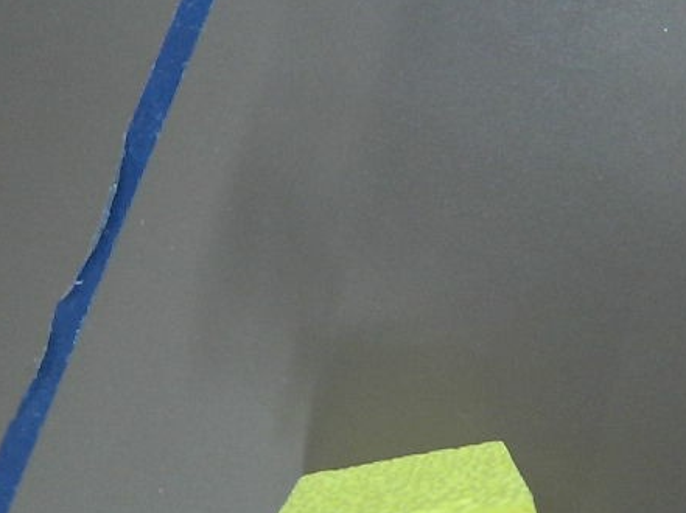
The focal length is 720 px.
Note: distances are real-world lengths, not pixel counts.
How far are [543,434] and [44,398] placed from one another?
5.98 inches

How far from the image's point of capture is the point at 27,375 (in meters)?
0.228

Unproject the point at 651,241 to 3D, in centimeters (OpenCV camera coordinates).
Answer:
(9.2, -0.4, 20.9)

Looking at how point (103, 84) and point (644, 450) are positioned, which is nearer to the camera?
point (644, 450)

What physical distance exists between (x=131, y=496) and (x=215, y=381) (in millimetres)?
43

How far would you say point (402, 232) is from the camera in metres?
0.217

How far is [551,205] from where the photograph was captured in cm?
21.2

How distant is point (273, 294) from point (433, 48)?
9.0cm

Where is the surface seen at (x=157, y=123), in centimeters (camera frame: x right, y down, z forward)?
(-5.8, -4.2, 22.7)

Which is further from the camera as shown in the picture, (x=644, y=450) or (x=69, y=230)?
(x=69, y=230)

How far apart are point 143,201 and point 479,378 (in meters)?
0.116

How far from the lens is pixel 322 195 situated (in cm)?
22.0

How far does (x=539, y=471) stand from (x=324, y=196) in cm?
10.4

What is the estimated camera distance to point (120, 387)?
224 mm

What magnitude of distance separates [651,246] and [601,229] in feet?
0.051

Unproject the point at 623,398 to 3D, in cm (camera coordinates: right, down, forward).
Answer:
(8.2, 4.2, 20.8)

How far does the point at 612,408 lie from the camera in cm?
20.8

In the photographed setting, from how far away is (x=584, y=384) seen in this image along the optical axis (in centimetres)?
20.9

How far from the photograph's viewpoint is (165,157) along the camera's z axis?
0.226 m

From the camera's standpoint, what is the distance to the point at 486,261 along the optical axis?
21.4 cm

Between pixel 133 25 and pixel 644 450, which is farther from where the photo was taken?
pixel 133 25
